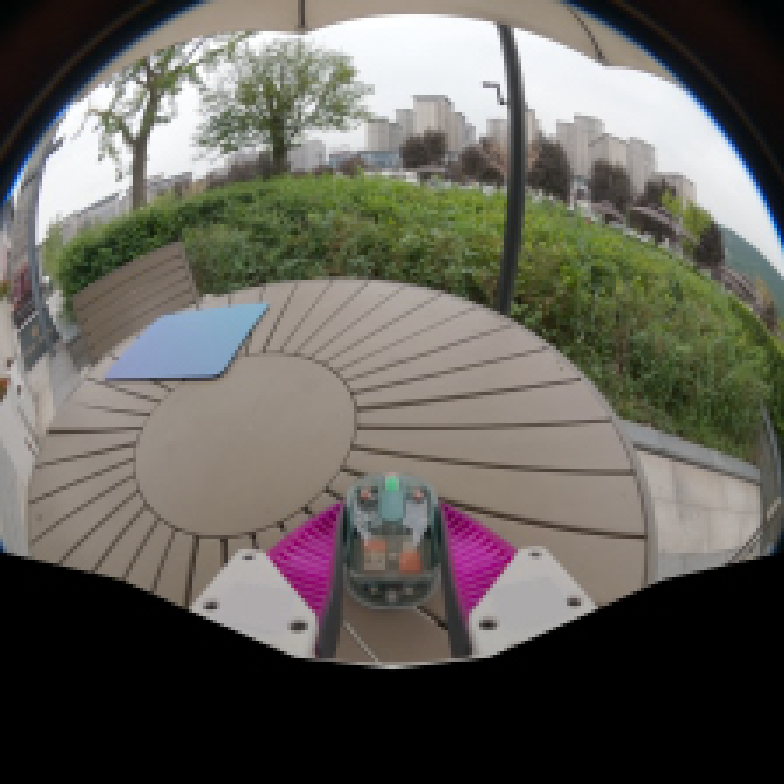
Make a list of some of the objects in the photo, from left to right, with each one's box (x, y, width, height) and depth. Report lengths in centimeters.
1. blue mouse pad: [105, 304, 165, 78], 38.2 cm
2. black metal pole: [497, 24, 31, 291], 55.0 cm

